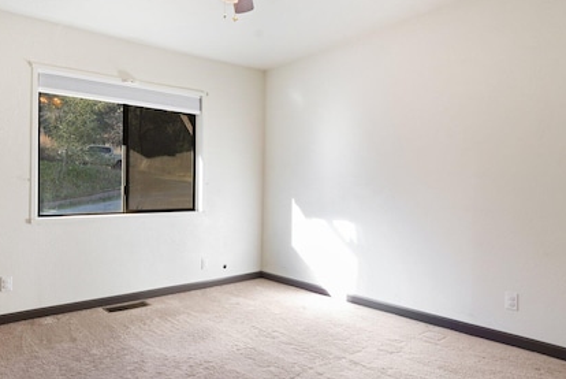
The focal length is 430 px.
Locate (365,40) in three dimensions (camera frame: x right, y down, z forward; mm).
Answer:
(800, -1460, 4257)

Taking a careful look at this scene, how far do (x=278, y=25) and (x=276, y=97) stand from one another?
142 cm

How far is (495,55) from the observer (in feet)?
11.1

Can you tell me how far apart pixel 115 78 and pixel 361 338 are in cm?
329

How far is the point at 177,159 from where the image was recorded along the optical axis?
4.78 meters

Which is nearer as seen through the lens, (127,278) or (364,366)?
(364,366)

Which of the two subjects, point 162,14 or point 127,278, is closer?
point 162,14

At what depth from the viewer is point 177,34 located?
13.4 feet

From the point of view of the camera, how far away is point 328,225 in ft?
15.2

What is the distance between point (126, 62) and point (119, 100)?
40 centimetres

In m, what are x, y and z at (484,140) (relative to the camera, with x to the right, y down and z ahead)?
(1.56, -0.38, 3.45)

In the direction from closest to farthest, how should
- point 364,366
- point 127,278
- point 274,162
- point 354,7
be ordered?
point 364,366, point 354,7, point 127,278, point 274,162

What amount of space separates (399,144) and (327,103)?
39.9 inches

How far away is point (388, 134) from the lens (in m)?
4.07

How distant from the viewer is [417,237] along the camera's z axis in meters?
3.84

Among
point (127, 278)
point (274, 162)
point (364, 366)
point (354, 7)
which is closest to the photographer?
point (364, 366)

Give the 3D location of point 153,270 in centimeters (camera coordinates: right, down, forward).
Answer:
(-138, 86, 442)

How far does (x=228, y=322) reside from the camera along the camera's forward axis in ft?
12.1

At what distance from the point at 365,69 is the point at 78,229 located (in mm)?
3166

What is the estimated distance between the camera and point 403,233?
394 cm

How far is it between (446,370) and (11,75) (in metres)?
4.06

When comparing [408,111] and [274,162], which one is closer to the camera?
[408,111]

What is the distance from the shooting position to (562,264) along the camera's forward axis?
10.1ft
